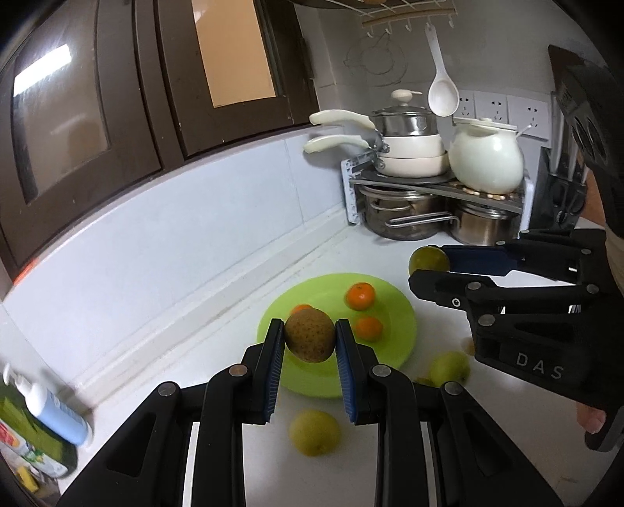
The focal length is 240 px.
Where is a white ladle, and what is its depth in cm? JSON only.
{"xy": [443, 97], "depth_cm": 33.9}
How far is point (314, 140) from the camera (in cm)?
41.5
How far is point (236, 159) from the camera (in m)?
0.359
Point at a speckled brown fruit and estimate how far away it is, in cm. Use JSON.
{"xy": [311, 337], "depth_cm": 10.7}
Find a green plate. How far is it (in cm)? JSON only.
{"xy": [308, 379], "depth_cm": 26.0}
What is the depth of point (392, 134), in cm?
41.0
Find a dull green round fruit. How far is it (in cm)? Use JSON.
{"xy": [315, 430], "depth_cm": 18.2}
